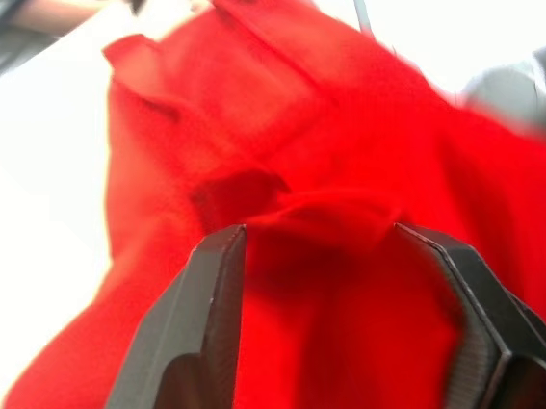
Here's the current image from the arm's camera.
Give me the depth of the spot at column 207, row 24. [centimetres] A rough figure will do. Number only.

25

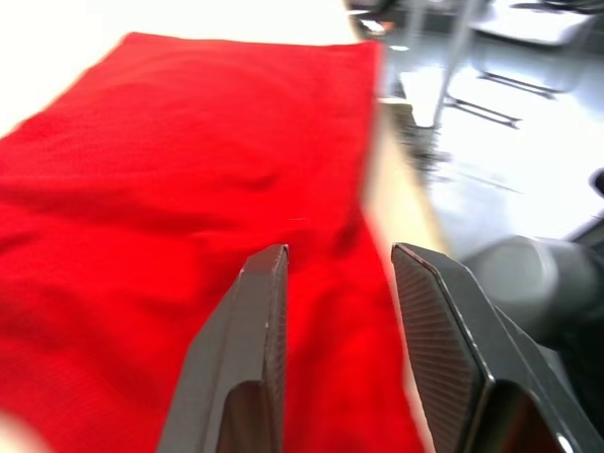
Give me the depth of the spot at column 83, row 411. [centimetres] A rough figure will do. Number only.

14

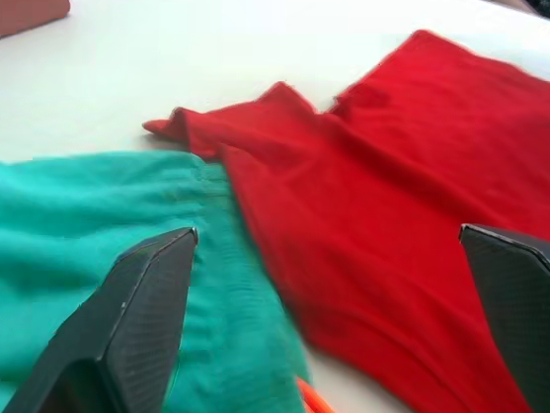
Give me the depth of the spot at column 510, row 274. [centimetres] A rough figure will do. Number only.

8

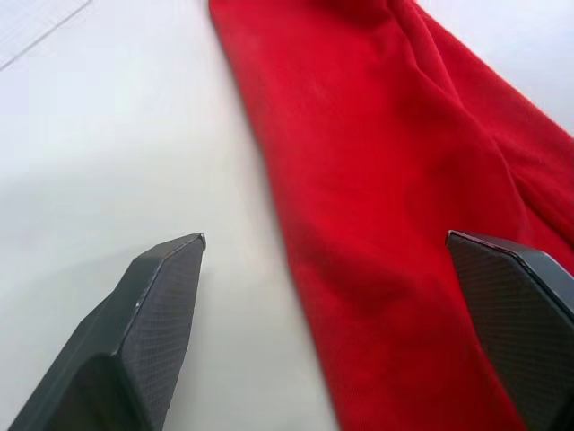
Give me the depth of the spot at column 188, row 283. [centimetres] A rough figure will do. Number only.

9

